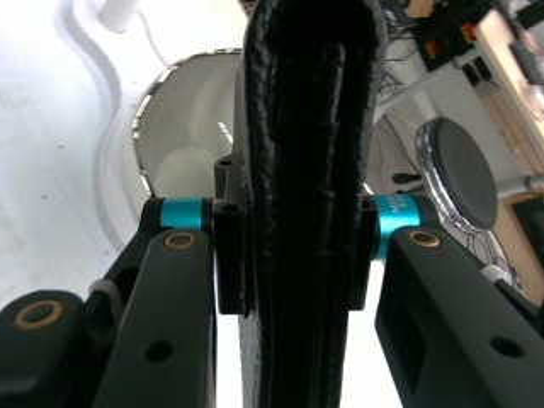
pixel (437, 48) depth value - 2.425 m
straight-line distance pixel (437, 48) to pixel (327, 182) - 2.764 m
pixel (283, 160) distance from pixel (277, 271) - 0.023 m
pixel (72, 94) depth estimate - 0.244 m
